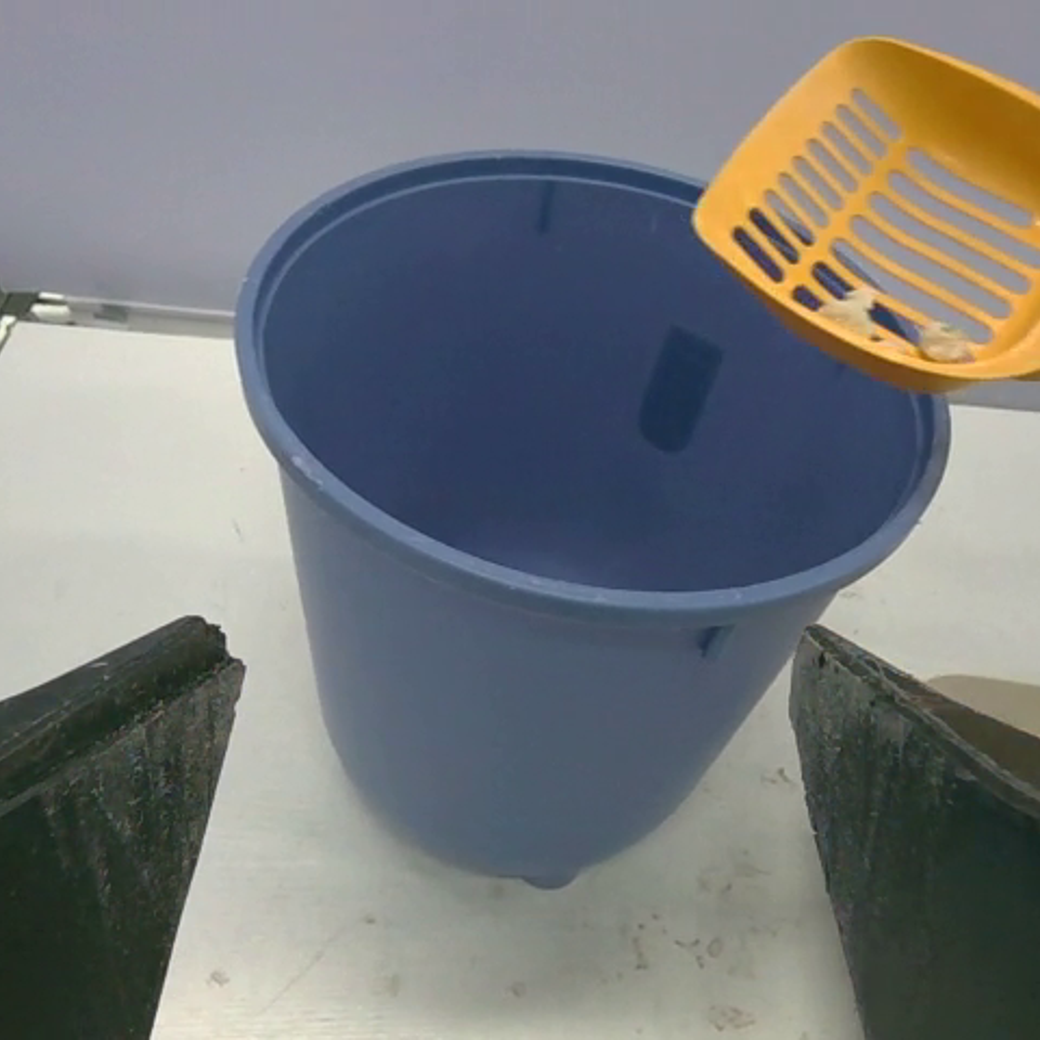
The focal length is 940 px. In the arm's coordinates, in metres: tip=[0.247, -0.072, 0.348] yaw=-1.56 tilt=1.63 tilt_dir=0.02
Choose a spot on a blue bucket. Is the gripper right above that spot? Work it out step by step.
Blue bucket: pixel (579, 544)
Going straight down, the gripper lands: below the picture
Gap right in the picture ≈ 0.067 m
Gap up in the picture ≈ 0.277 m
Picture right, in the arm's axes = (cos(yaw), sin(yaw)) = (cos(-1.56), sin(-1.56)) = (0.011, -1.000)
Picture up, in the arm's axes = (-sin(yaw), cos(yaw)) = (1.000, 0.011)
Move = gap right × picture right + gap up × picture up = 0.067 × (0.011, -1.000) + 0.277 × (1.000, 0.011) = (0.278, -0.064) m
Goal = tip + move = (0.247, -0.072) + (0.278, -0.064) = (0.525, -0.136) m
Distance to move = √(0.278² + (-0.064)²) = 0.285 m
Lined up (within 0.02 m)? 0.285 ≥ 0.02, so no
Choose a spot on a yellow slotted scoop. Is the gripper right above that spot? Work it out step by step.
Yellow slotted scoop: pixel (924, 217)
Going straight down, the gripper lands: below the picture
Gap right in the picture ≈ 0.125 m
Gap up in the picture ≈ 0.182 m
Picture right, in the arm's axes = (cos(yaw), sin(yaw)) = (cos(-1.56), sin(-1.56)) = (0.011, -1.000)
Picture up, in the arm's axes = (-sin(yaw), cos(yaw)) = (1.000, 0.011)
Move = gap right × picture right + gap up × picture up = 0.125 × (0.011, -1.000) + 0.182 × (1.000, 0.011) = (0.183, -0.123) m
Goal = tip + move = (0.247, -0.072) + (0.183, -0.123) = (0.430, -0.195) m
Distance to move = √(0.183² + (-0.123)²) = 0.220 m
Lined up (within 0.02 m)? 0.220 ≥ 0.02, so no
